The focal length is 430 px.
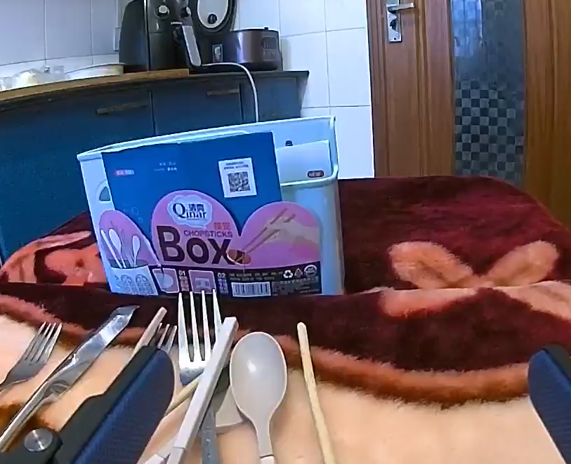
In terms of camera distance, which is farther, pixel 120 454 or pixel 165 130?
pixel 165 130

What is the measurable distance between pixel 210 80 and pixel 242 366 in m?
1.091

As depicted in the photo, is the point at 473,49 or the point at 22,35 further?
the point at 473,49

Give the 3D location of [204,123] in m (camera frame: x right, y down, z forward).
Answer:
(-0.233, -0.299, 1.169)

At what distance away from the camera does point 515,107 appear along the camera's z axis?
49.15 inches

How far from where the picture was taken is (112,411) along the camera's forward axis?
77 millimetres

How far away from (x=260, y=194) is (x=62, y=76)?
1087 millimetres

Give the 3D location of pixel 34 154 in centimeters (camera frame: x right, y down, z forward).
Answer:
(-49.5, -14.6, 73.0)

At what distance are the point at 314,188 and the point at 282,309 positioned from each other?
78 mm

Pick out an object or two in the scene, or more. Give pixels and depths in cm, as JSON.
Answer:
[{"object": "wooden door", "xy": [488, 5], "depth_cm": 117.3}, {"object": "white chopstick", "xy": [200, 398], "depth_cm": 17.6}, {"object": "steel fork", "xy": [192, 365], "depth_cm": 21.0}, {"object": "white spoon", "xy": [260, 378], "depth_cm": 19.1}, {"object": "wooden chopstick", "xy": [326, 441], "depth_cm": 15.6}]

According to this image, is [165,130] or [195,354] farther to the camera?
[165,130]

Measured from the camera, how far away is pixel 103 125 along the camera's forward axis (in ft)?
2.859

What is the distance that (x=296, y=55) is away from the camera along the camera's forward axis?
1588 mm

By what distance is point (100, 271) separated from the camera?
1.250ft

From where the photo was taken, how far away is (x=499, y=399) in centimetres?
16.3

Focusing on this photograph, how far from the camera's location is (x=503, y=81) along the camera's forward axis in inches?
48.84

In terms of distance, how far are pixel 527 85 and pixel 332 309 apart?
1.326 m

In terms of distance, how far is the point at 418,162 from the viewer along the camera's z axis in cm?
147.1
